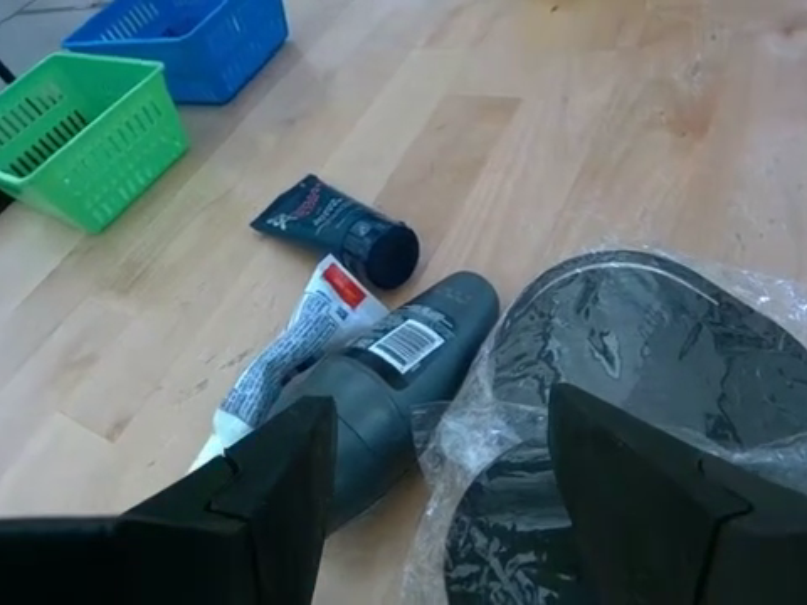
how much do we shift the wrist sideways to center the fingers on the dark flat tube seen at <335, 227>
left: 1.3 in
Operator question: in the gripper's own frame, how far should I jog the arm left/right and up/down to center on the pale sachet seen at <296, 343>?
left: 1.8 in; down: 1.1 in
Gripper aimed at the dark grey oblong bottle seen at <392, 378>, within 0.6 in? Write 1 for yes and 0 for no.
0
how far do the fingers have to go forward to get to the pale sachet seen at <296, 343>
3.8 in
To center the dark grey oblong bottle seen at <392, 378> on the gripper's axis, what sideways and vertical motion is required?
left: 0.3 in; down: 1.1 in
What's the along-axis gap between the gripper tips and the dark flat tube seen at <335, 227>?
5.7 in
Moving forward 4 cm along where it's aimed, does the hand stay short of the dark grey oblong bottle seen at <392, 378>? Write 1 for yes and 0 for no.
1
